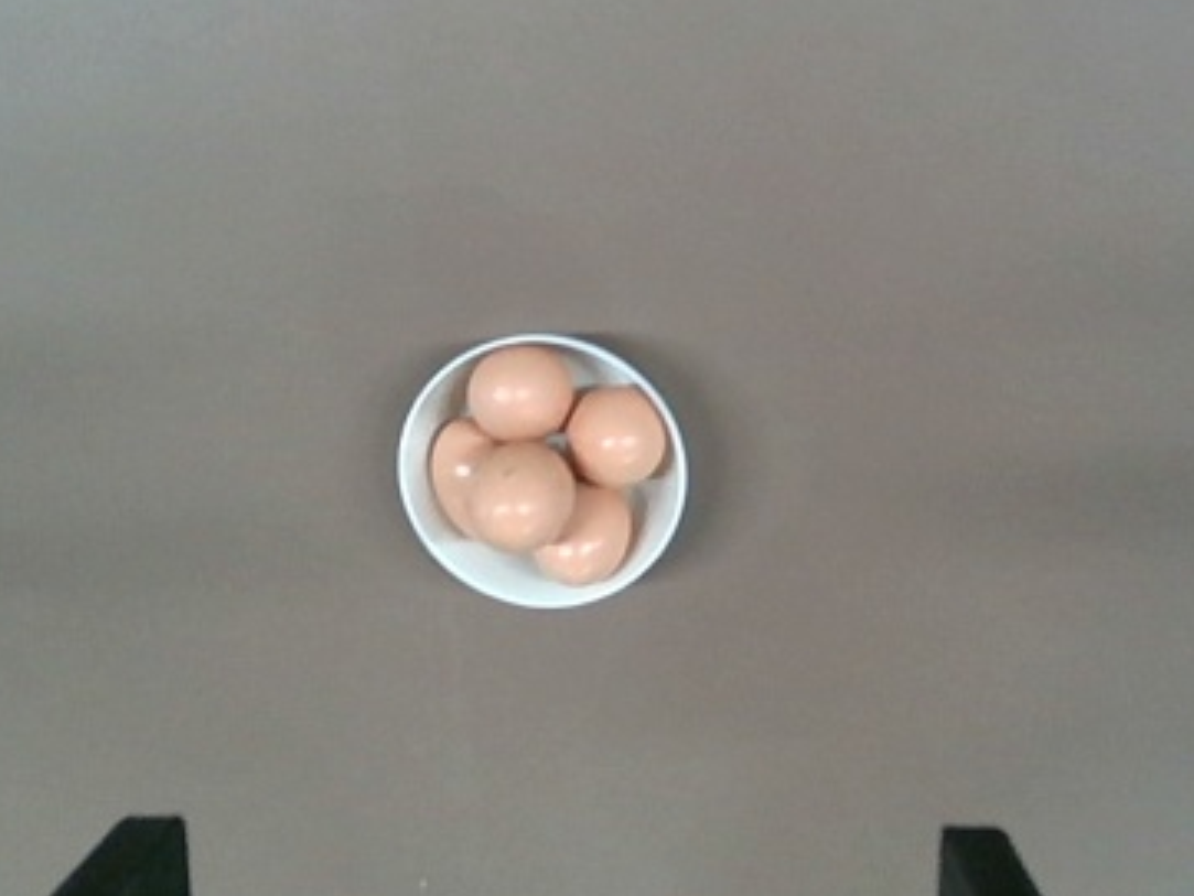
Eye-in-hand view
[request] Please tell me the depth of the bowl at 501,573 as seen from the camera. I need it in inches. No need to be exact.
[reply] 22 in.
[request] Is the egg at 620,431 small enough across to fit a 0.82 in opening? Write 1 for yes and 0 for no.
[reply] 0
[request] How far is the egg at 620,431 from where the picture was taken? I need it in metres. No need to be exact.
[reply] 0.52 m.
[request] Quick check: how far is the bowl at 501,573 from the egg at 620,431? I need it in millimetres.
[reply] 86 mm.
